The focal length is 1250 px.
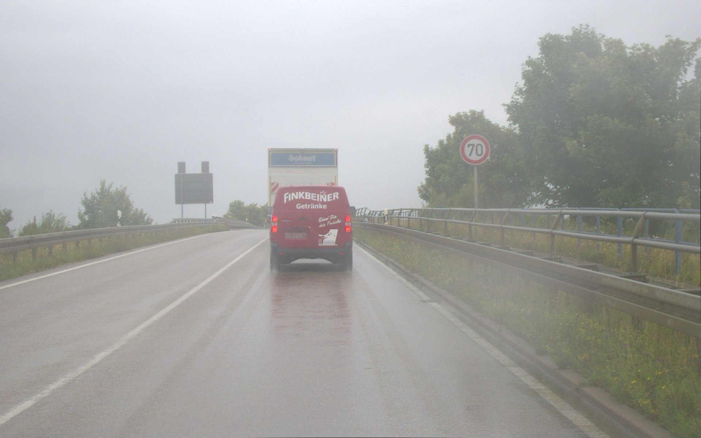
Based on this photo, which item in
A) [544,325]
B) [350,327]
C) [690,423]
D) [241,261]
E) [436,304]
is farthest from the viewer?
[241,261]

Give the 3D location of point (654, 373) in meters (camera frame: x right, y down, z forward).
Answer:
(2.34, 1.21, 9.55)

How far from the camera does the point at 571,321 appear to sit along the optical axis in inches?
470

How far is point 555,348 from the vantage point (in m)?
11.6

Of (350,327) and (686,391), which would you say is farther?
(350,327)

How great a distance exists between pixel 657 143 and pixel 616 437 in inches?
935

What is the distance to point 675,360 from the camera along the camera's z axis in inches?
410

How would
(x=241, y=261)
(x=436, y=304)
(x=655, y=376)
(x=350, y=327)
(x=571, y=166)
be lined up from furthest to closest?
(x=571, y=166)
(x=241, y=261)
(x=350, y=327)
(x=436, y=304)
(x=655, y=376)

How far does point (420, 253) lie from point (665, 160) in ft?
26.2

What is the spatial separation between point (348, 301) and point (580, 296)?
497 inches

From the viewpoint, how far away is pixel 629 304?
10.9 metres

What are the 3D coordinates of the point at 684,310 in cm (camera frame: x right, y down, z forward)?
(257, 72, 955)

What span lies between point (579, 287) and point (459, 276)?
7549mm

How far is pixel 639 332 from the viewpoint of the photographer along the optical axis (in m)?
11.8

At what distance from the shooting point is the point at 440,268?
23750 mm

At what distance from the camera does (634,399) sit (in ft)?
29.2

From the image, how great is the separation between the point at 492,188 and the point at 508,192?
111 centimetres

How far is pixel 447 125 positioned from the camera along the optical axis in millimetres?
24537

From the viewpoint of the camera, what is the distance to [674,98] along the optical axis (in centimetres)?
3256

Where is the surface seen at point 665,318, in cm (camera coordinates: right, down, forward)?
(253, 83, 999)

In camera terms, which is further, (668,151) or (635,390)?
(668,151)

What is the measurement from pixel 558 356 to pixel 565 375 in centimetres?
86

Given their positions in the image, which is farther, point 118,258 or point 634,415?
point 118,258
